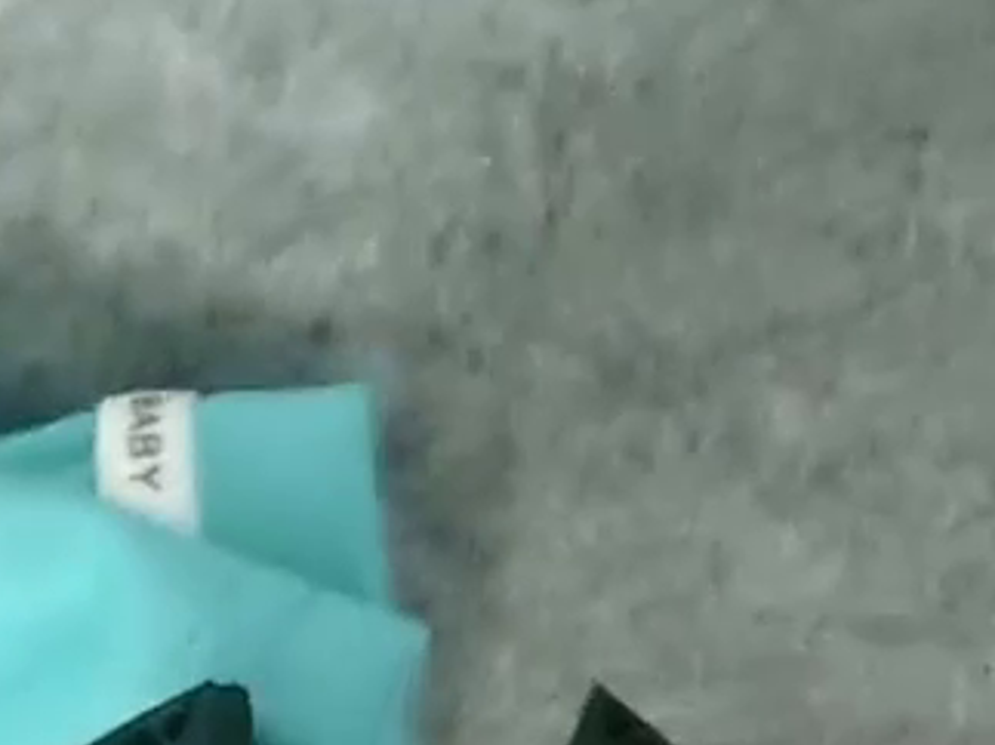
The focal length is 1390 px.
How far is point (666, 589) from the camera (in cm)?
17.0
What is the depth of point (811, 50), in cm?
15.4
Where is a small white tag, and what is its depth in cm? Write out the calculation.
Position in the image: (137, 451)
Edges: (142, 392), (149, 514)
Apparent size = √((149 - 142)² + (514 - 392)²) = 122 px
True size ≈ 1.3 cm
Distance from the camera = focal length · true size / apparent size = 1390 · 1.3 / 122 = 14.8 cm
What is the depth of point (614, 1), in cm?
15.1
